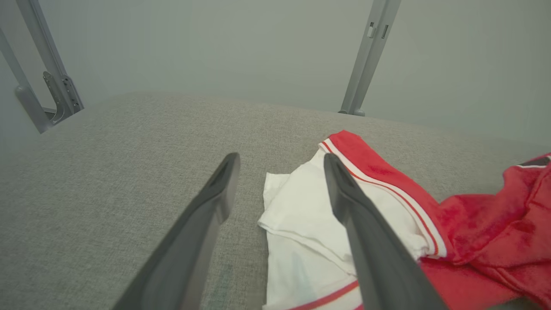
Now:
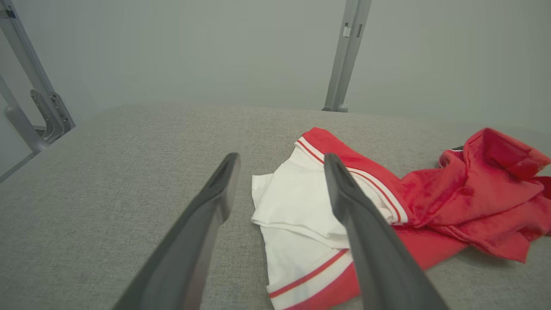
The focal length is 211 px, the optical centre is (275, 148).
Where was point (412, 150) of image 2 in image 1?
[444, 164]
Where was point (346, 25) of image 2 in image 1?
[371, 24]
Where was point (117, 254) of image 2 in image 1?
[102, 260]
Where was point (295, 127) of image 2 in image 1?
[312, 128]
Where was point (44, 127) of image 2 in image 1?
[54, 110]
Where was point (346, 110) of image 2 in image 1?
[363, 115]
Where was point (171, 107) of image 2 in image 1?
[181, 98]
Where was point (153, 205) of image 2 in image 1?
[149, 204]
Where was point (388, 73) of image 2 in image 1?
[412, 79]
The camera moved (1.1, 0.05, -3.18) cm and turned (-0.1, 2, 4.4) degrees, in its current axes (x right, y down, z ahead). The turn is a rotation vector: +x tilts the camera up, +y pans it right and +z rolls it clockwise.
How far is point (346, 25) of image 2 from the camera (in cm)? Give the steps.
In image 1: (371, 24)
Lens distortion: small
Without the rotation = (371, 24) rotated by (0.1, -2, -4.4) degrees = (353, 19)
Shift in x = 353 - 346 = 7 px, too small to triangulate
Estimated depth ~ 60.0 cm
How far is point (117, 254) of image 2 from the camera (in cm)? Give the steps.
In image 1: (102, 260)
Lens distortion: too large to triangulate
Estimated depth ~ 17.9 cm
